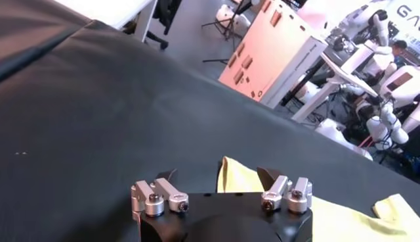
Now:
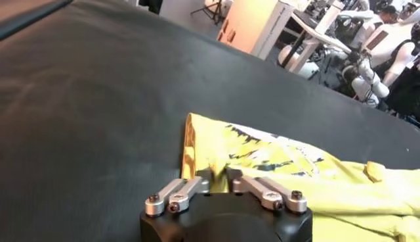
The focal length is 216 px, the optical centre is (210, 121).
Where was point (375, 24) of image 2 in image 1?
[397, 64]
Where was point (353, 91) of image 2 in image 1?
[366, 131]
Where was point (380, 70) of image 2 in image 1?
[400, 113]
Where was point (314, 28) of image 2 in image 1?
[340, 66]
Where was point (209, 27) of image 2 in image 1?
[218, 42]
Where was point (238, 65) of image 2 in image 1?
[283, 144]
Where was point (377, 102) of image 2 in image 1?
[390, 144]
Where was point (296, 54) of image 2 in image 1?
[307, 81]
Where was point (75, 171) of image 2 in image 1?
out of view
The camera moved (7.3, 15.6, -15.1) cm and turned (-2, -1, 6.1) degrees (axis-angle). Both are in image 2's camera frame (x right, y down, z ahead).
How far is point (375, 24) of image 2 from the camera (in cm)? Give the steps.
In image 1: (397, 64)
Lens distortion: small
Without the rotation = (397, 64) rotated by (2, 1, -6.1) degrees = (398, 35)
Shift in x = 398 − 375 = 23 px
Pixels from centre = 398 − 210 = 188 px
Depth = (focal length × move right − pixels from centre × move ahead) / shift = (216 × 7.3 − 188 × (-15.1)) / 23 = (1576.8 − (-2838.8)) / 23 = 4415.6 / 23 = 192.0 cm
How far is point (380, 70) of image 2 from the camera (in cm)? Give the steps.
In image 1: (400, 113)
Lens distortion: small
Without the rotation = (400, 113) rotated by (2, 1, -6.1) degrees = (405, 85)
Shift in x = 405 − 380 = 25 px
Pixels from centre = 405 − 210 = 195 px
Depth = (focal length × move right − pixels from centre × move ahead) / shift = (216 × 7.3 − 195 × (-15.1)) / 25 = (1576.8 − (-2944.5)) / 25 = 4521.3 / 25 = 180.9 cm
